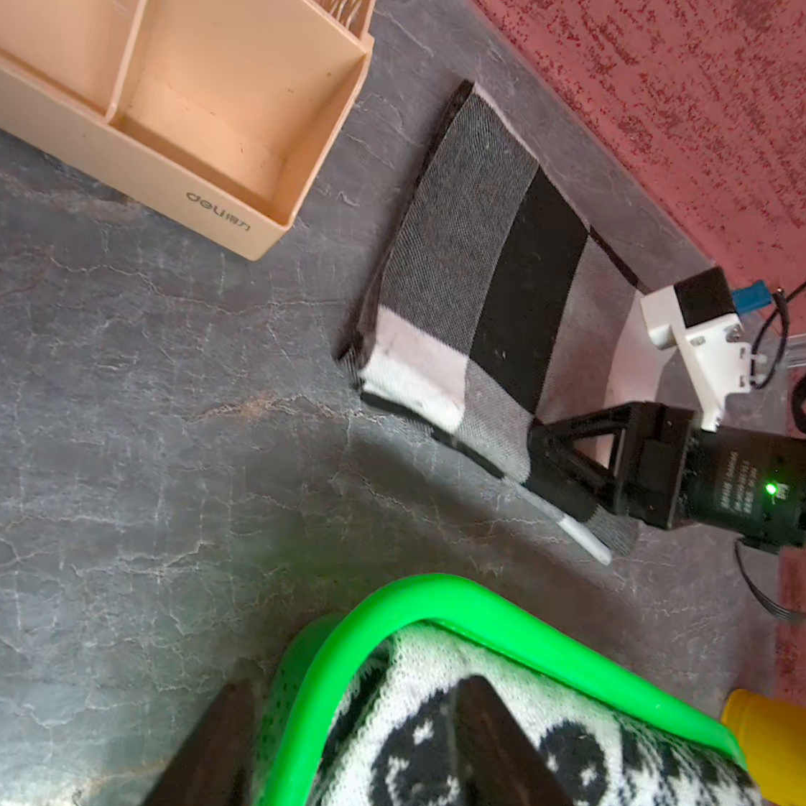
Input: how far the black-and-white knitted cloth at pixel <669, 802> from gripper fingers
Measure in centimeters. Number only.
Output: 30
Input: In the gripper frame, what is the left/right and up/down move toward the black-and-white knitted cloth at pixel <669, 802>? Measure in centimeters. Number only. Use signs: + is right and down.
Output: (18, 22)
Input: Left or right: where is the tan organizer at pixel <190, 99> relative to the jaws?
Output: left
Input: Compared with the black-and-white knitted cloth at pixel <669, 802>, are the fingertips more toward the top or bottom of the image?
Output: top
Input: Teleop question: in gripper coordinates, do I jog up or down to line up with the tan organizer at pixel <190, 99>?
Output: up
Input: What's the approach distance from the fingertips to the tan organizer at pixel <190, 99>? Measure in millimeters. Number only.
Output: 232
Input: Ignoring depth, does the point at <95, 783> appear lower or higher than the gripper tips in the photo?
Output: lower
